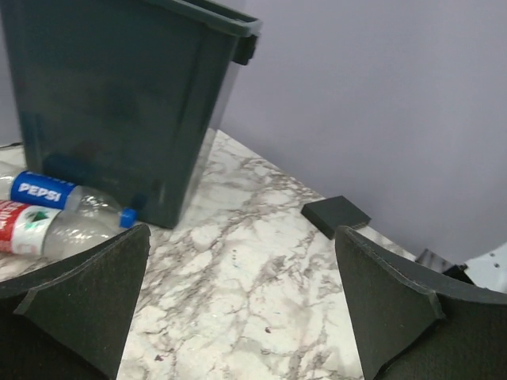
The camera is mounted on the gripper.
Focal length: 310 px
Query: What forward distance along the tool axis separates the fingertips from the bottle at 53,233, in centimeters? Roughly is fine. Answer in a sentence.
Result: Depth-wise, along the approach, the bottle at 53,233 lies in front of the fingers by 13 cm.
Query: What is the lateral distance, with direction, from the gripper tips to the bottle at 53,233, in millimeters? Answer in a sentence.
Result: The arm's lateral step to align the jaws with the bottle at 53,233 is 254 mm left.
